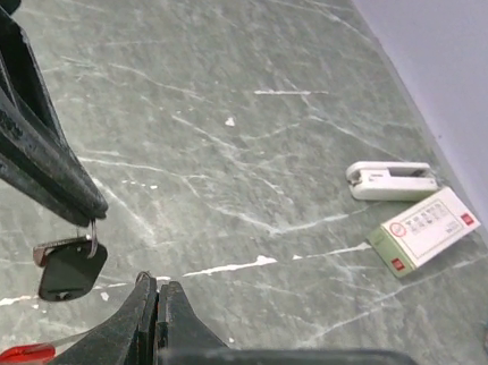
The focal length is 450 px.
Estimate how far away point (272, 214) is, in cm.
48.1
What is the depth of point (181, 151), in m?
0.495
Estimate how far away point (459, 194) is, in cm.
55.6
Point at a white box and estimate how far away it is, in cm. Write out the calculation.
Location: (426, 229)
Endpoints: (409, 209), (438, 253)
Size in the image = √((438 - 409)² + (253 - 209)²) = 53 px
Actual size ≈ 5.4 cm
Depth = focal length · actual size / size in the image = 450 · 5.4 / 53 = 45.8 cm
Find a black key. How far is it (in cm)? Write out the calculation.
Location: (70, 274)
Endpoints: (73, 242), (73, 298)
Size in the image = 298 - 242 = 56 px
Actual size ≈ 2.0 cm
Depth = focal length · actual size / size in the image = 450 · 2.0 / 56 = 16.1 cm
